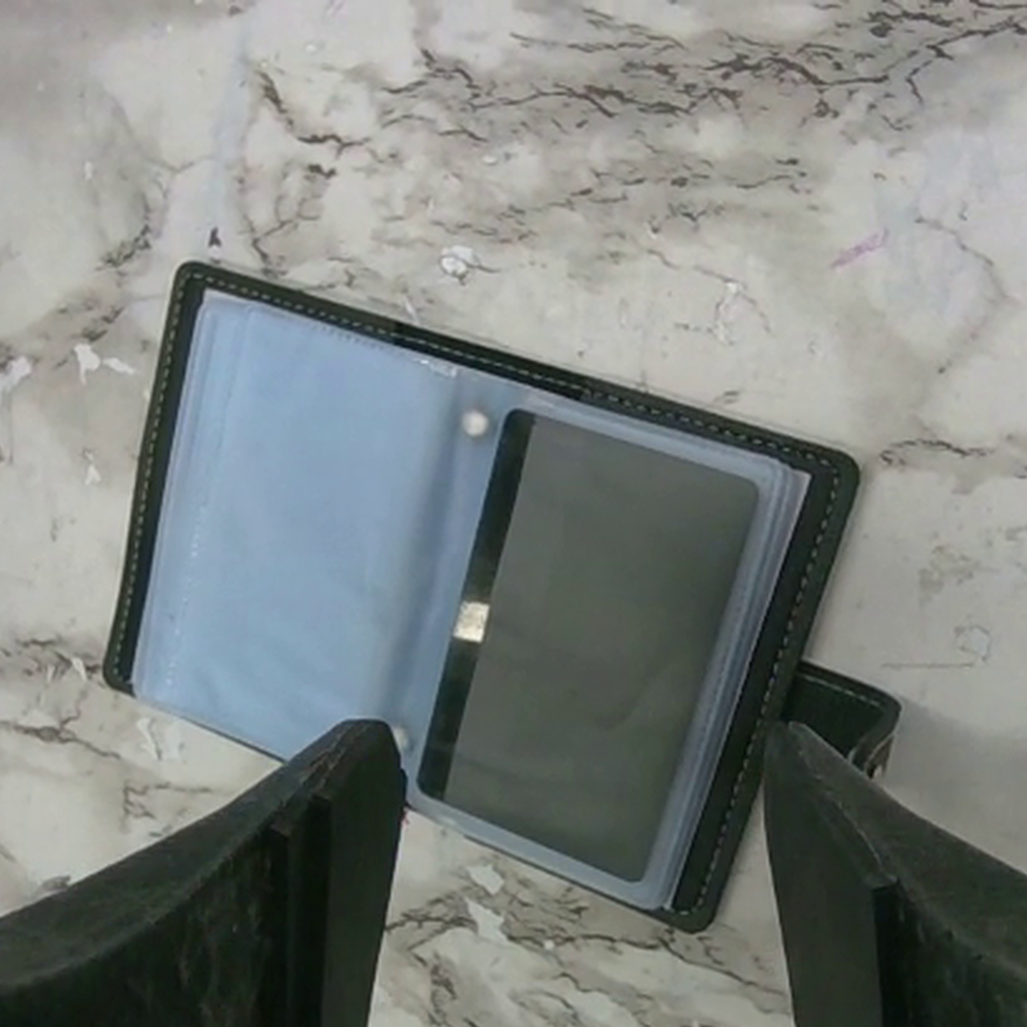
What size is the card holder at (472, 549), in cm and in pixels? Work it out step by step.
Physical size ≈ 17.7 cm
Edges: (134, 502), (892, 728)
Apparent size = √((892 − 134)² + (728 − 502)²) = 791 px
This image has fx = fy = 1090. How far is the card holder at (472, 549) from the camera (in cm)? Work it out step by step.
Distance = focal length × physical size ÷ apparent size = 1090 × 17.7 ÷ 791 = 24.4 cm
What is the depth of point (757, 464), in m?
0.205
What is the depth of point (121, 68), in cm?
24.7
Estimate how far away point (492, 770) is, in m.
0.229
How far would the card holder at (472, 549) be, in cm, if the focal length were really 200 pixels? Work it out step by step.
Distance = focal length × physical size ÷ apparent size = 200 × 17.7 ÷ 791 = 4.5 cm
